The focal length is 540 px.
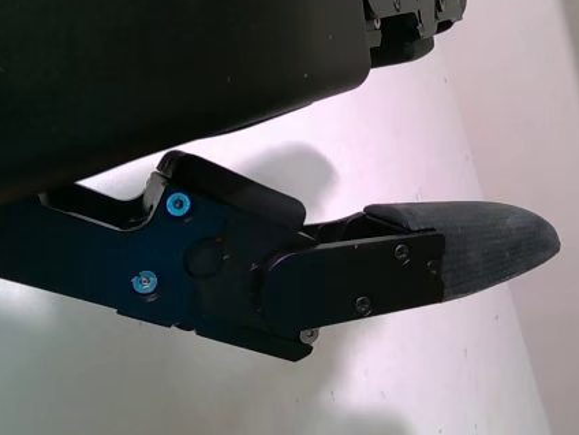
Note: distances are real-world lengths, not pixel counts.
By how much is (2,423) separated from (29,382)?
0.041 ft

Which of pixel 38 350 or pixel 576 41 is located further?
pixel 576 41

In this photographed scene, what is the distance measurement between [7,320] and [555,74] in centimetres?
43.0

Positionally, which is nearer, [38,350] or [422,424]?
[38,350]

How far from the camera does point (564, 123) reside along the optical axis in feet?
1.441

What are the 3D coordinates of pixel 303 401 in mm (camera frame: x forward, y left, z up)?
(263, -7, -89)

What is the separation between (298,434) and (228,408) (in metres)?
0.048

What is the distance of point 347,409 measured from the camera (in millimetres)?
288

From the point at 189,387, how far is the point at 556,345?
44.1 centimetres

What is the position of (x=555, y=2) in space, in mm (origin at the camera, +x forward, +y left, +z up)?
(407, -212, 172)

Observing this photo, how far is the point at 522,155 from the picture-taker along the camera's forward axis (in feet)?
1.542

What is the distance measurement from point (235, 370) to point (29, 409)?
86 millimetres

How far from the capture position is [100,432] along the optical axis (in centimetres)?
18.1

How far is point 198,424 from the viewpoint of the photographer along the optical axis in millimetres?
212

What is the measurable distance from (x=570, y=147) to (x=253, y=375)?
1.161ft

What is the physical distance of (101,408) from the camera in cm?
18.3

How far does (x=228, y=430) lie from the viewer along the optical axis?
223 millimetres

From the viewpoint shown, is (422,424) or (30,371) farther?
(422,424)

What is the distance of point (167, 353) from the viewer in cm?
20.7

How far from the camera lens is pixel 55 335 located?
175 millimetres

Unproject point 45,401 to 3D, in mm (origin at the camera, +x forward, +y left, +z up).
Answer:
(169, 74, -56)
